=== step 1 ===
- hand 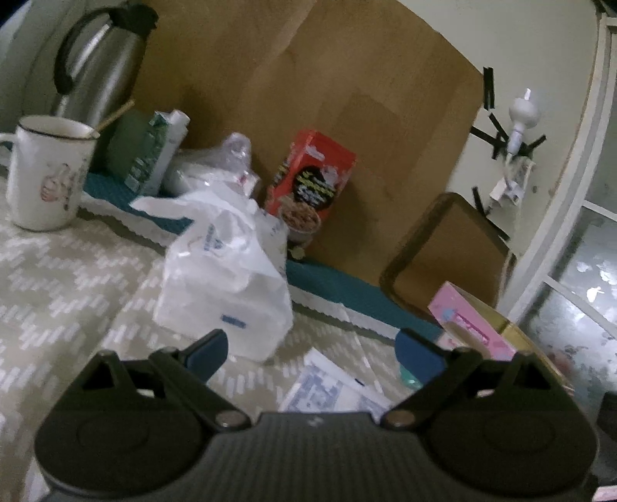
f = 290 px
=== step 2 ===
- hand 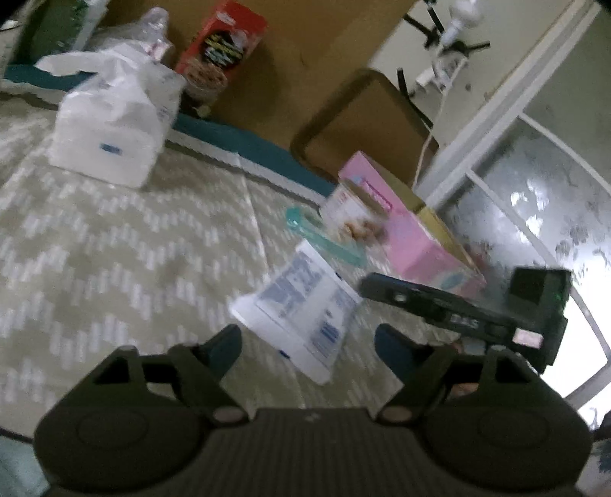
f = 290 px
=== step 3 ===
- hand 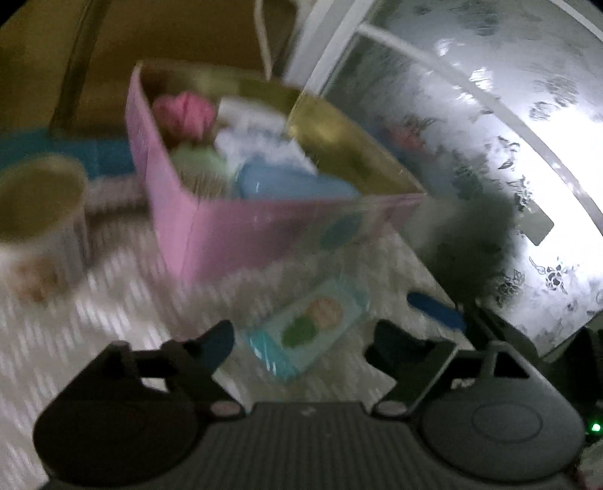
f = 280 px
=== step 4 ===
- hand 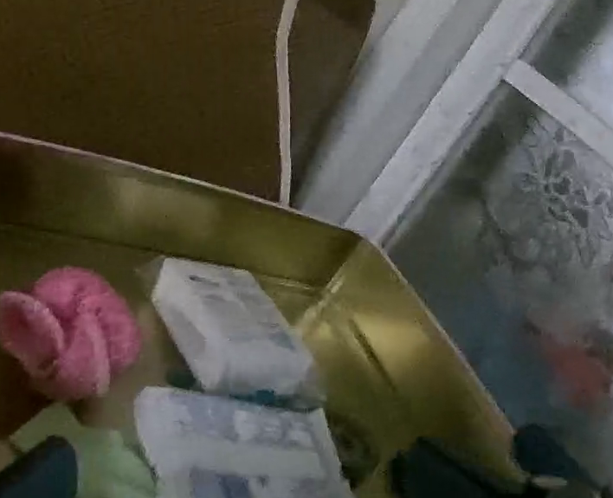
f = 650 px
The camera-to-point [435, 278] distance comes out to 52.7 cm.
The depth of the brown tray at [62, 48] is 32.5 cm.
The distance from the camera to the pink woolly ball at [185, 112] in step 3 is 24.5 cm.
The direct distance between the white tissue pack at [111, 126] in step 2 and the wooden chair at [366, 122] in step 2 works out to 54.8 cm.
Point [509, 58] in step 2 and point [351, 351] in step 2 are 93.7 cm apart.
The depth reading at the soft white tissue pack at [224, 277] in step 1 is 16.2 cm.
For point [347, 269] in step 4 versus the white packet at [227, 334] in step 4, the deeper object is point [347, 269] in step 4.
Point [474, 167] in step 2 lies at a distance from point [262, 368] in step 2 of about 82.7 cm.
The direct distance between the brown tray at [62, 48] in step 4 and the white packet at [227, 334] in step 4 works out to 18.0 cm.
